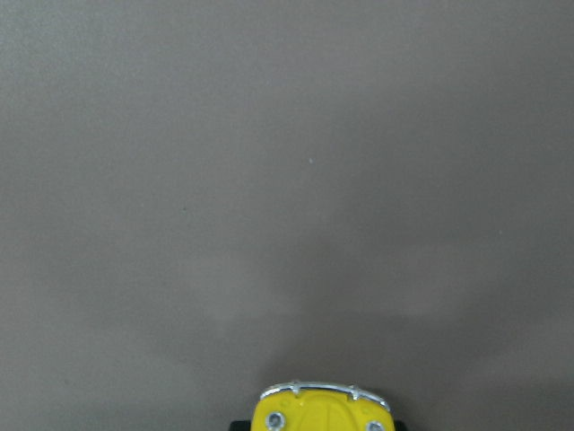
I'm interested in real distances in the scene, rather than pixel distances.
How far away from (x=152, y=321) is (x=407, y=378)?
4.00 inches

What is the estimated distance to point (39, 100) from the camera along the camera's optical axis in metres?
0.158

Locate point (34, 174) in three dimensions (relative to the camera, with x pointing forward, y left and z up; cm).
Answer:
(15.9, 9.7, 1.6)

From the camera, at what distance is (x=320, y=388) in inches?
5.89

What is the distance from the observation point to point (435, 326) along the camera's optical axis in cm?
16.1

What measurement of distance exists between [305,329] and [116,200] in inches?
3.46

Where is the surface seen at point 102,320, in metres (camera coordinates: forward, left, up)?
(0.161, 0.071, -0.040)

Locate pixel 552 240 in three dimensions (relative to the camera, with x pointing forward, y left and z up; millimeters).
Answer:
(159, -102, -9)

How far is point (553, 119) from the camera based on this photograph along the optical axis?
6.18 inches

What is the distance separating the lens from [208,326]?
0.161m

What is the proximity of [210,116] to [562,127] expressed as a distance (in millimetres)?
134

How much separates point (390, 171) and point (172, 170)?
0.272 feet

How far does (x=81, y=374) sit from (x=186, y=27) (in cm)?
14.0

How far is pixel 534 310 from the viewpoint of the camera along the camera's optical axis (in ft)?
0.526

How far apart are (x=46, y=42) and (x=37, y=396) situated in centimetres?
13.7

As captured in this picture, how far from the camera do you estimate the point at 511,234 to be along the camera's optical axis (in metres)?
0.159

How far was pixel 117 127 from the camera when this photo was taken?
158 mm

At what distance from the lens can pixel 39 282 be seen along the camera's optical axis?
0.161 metres
